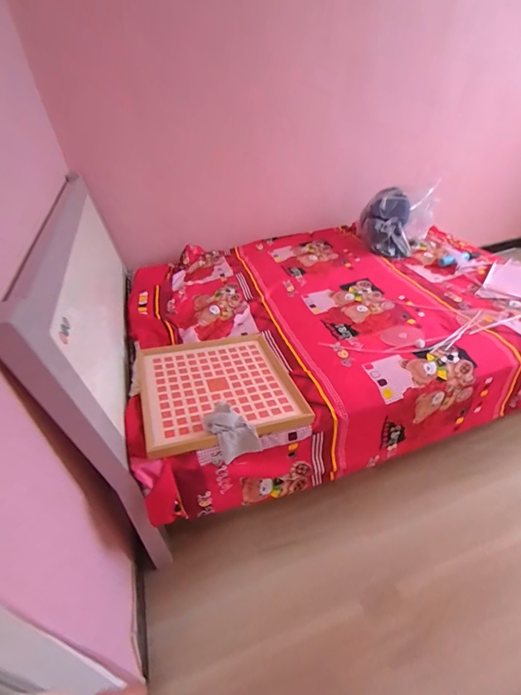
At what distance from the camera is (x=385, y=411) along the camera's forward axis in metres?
1.161

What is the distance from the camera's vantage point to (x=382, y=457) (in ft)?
4.276

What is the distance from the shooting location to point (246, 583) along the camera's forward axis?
49.53 inches

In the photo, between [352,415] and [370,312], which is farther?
[370,312]

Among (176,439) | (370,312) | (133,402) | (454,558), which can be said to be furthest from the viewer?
(370,312)

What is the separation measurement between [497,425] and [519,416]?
14.0 cm

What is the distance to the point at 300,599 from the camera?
1.199 m

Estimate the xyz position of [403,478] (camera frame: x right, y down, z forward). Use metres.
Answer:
(0.620, 0.569, 1.528)

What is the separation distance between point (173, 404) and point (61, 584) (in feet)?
1.663

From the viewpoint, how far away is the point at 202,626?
1171mm

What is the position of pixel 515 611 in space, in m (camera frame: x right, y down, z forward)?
(0.818, 0.845, 1.131)

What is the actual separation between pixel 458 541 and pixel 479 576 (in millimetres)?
113

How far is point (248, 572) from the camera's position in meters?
1.279

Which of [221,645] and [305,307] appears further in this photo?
[305,307]

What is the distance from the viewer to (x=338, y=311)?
5.194ft

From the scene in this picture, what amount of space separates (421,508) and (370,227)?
147.9 centimetres

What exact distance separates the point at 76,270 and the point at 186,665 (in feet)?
4.270

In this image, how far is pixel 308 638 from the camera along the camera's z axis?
1.117m

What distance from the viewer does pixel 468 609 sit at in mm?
1123

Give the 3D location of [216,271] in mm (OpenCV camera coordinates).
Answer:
(-248, -425, 1971)

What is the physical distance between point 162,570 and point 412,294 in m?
1.571

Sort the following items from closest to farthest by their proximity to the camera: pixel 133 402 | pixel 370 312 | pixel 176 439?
pixel 176 439
pixel 133 402
pixel 370 312

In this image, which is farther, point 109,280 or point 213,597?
point 109,280
